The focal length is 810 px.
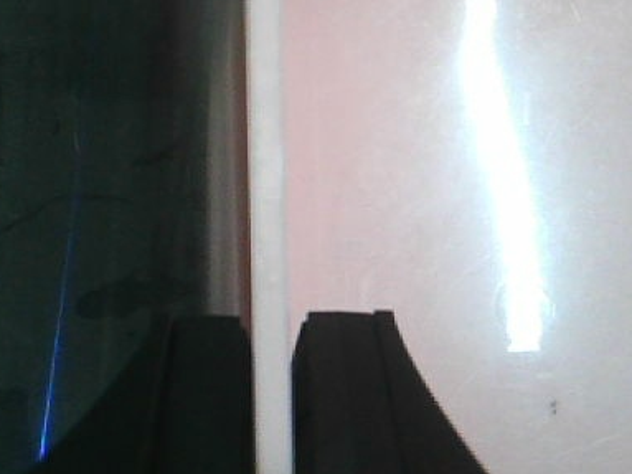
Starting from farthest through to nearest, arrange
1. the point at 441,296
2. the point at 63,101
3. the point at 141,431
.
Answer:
the point at 63,101 → the point at 441,296 → the point at 141,431

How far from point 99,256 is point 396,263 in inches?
3.17

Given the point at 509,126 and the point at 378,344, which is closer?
the point at 378,344

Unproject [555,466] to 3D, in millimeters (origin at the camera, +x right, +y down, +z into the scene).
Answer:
(53, 51, 194)

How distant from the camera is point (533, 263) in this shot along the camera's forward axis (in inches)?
7.74

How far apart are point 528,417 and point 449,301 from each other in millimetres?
31

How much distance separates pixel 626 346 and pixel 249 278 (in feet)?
0.408

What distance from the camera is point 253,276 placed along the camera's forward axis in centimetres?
10.5

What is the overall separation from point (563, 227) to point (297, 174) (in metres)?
0.064

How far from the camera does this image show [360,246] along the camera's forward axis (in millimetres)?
193

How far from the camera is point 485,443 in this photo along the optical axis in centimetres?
19.4

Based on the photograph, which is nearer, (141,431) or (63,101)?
(141,431)

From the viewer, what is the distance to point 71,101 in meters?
0.219

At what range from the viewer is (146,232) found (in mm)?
220

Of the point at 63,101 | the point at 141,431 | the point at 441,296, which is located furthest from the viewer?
the point at 63,101

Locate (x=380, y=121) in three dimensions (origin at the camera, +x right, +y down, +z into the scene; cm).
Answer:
(1.5, -2.8, 19.5)

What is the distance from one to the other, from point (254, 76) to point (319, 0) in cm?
10.0

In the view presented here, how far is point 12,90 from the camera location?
21.7 centimetres

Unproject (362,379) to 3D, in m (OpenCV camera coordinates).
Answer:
(0.005, 0.016, 0.093)

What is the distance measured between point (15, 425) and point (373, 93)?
0.124m

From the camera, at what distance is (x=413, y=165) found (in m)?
0.195

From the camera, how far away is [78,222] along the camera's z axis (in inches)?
8.57

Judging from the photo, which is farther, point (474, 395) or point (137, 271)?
point (137, 271)
